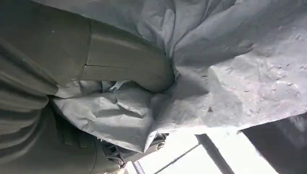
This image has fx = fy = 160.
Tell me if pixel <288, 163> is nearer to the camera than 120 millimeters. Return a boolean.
false
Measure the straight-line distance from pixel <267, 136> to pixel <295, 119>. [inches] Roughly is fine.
Somewhere around 2 inches.
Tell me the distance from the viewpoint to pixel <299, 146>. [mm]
The depth is 239 millimeters.
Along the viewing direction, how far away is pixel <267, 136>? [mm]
The camera is 261 millimeters from pixel <267, 136>.
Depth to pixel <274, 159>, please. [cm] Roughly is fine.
Roughly 25 centimeters from the viewpoint.
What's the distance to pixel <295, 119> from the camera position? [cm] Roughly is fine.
It's roughly 24 centimeters from the lens.
